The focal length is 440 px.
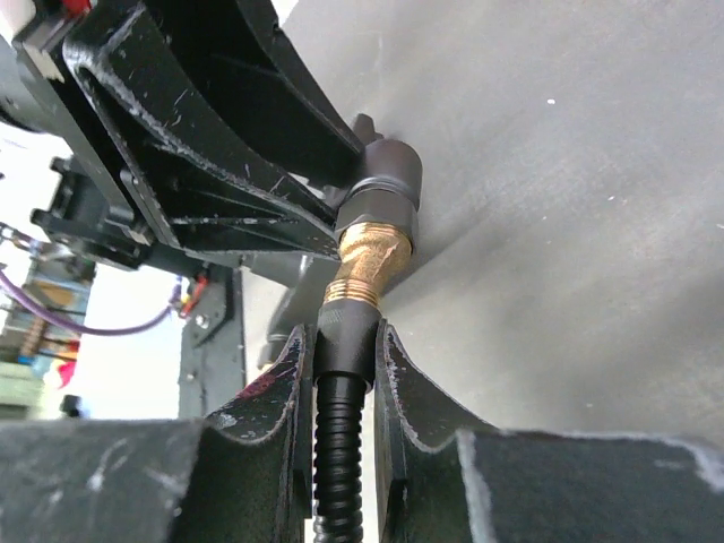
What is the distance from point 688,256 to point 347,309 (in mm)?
118

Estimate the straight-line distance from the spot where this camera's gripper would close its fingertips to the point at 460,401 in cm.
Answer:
8.0

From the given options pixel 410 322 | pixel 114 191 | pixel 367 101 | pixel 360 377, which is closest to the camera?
pixel 360 377

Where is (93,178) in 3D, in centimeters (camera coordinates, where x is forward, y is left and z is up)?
(15.7, 9.6, 3.5)

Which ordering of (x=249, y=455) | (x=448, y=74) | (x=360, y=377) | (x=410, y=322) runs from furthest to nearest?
(x=448, y=74)
(x=410, y=322)
(x=360, y=377)
(x=249, y=455)

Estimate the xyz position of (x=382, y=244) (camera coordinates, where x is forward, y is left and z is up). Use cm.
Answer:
(15.2, -0.7, 1.0)

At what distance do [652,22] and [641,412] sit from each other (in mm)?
159

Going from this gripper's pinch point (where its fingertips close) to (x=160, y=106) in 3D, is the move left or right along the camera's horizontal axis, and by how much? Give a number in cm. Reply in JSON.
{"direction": "left", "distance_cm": 5.1}

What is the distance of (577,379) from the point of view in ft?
0.54

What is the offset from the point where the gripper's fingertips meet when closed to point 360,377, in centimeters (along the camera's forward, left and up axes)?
(-1.7, -0.3, -1.0)

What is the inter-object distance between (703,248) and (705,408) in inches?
2.07

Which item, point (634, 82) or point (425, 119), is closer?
point (634, 82)

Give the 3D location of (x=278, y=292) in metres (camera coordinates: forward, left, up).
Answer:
(0.356, 0.067, -0.014)

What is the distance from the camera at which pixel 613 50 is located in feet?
0.64

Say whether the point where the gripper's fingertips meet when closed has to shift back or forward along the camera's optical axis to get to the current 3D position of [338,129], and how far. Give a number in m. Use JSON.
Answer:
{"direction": "forward", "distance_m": 0.031}

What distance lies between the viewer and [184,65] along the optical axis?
0.15m

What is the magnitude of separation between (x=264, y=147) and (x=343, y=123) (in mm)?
40

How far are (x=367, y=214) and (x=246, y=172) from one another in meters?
0.04

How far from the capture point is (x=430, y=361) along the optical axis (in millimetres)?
220

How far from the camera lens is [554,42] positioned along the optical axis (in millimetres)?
220

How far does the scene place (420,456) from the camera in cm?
4.2

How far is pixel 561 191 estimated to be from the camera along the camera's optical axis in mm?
193

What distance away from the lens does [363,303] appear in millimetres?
143

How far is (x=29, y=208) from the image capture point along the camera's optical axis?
340mm

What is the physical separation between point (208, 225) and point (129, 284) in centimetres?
62.7

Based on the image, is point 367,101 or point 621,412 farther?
point 367,101

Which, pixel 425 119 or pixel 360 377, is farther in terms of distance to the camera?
pixel 425 119
